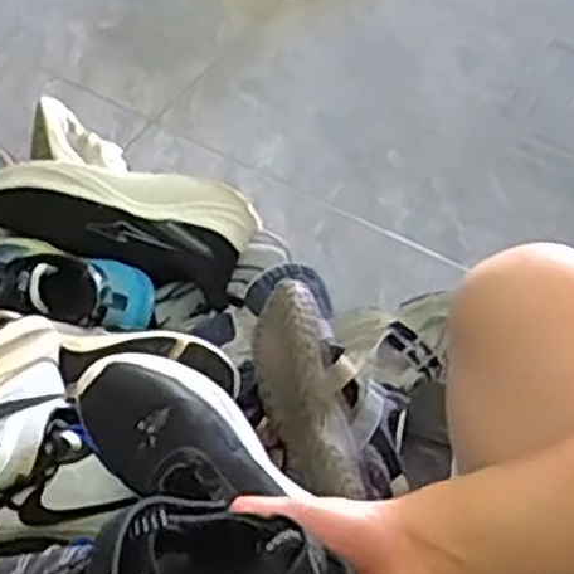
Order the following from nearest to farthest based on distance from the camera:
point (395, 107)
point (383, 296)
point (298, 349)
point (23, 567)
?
1. point (23, 567)
2. point (298, 349)
3. point (383, 296)
4. point (395, 107)

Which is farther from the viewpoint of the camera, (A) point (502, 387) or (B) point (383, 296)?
(B) point (383, 296)

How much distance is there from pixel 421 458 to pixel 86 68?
730 millimetres

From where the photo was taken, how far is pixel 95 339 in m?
0.798

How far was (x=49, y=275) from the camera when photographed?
843mm

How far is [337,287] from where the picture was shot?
3.550 ft

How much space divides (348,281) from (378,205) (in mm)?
113

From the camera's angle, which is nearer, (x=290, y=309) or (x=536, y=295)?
(x=536, y=295)

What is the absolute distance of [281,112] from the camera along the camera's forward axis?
3.978ft

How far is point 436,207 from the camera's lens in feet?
3.695

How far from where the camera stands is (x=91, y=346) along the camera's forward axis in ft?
2.589

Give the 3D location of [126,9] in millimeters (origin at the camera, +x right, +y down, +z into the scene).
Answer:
(-243, -420, 1348)

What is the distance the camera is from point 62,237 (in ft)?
2.981

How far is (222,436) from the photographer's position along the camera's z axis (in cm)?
69.6

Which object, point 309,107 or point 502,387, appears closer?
point 502,387

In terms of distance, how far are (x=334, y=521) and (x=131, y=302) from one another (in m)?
0.435

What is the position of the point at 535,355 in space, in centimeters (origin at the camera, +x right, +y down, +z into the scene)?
(13.9, 3.8, 52.3)

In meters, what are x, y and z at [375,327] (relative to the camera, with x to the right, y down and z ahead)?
(0.085, 0.039, 0.895)

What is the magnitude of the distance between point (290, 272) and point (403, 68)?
445 millimetres

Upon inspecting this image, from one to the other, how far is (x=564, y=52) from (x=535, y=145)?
0.578ft

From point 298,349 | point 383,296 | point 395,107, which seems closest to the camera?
point 298,349

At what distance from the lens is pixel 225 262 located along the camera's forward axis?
88.6 centimetres

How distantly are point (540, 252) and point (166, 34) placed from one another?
0.951 m
